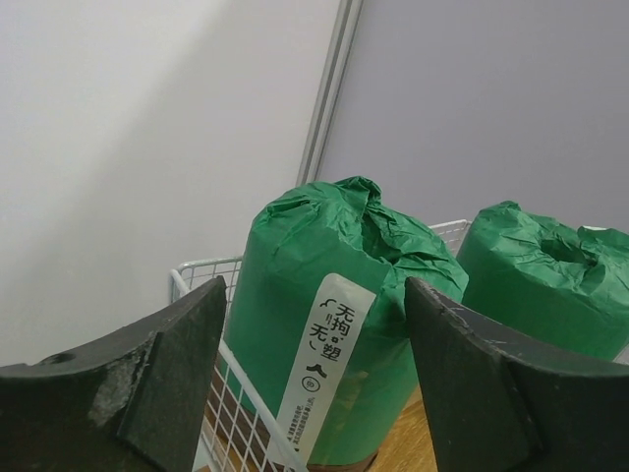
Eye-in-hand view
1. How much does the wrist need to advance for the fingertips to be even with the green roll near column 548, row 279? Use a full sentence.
Looking down the gripper's axis, the fingertips are behind the green roll near column 548, row 279 by 0.036 m.
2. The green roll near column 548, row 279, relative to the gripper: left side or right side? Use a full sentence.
To line up with the green roll near column 548, row 279, the gripper must shift right.
